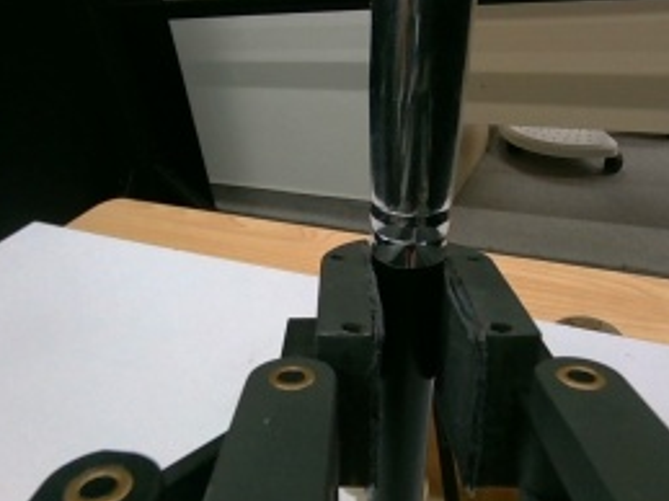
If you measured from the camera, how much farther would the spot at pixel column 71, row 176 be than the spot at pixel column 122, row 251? 2.8 ft.
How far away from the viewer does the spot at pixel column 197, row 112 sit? 5.8 ft.
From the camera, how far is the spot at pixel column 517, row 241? 5.0 ft.
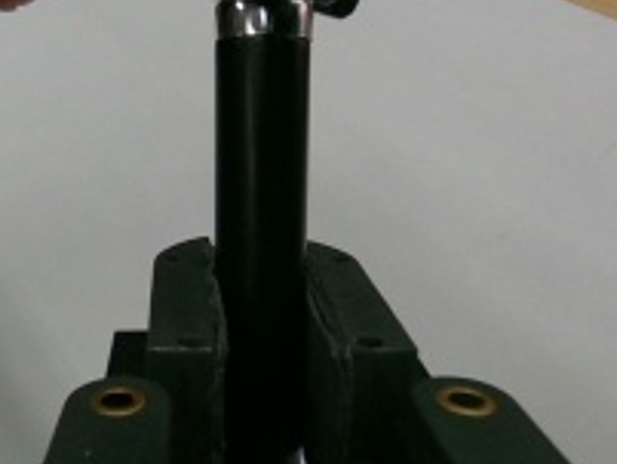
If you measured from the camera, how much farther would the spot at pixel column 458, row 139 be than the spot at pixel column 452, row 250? 0.2 ft.
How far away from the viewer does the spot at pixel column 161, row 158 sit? 1.0 ft.
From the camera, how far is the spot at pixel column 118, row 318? 0.7 ft.
